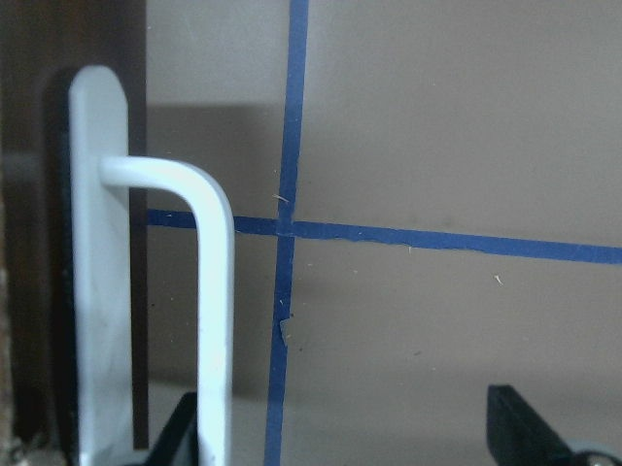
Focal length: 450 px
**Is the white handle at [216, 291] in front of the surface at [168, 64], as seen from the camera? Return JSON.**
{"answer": true}

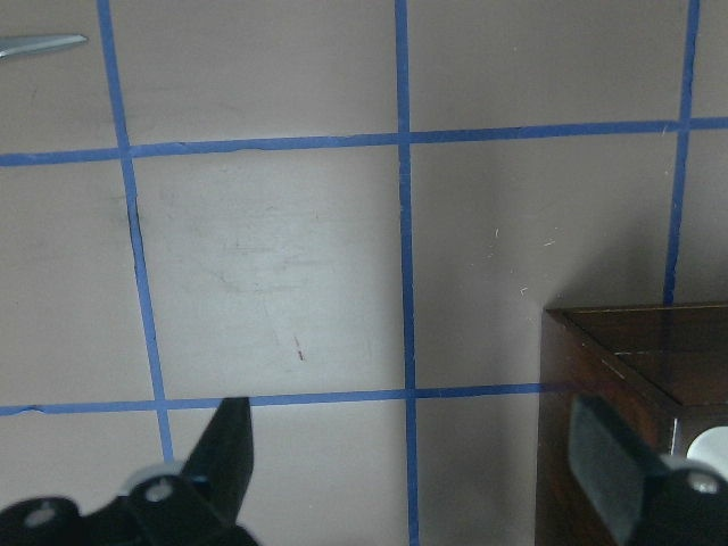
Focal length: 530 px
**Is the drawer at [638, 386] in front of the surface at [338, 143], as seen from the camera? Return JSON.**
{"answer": true}

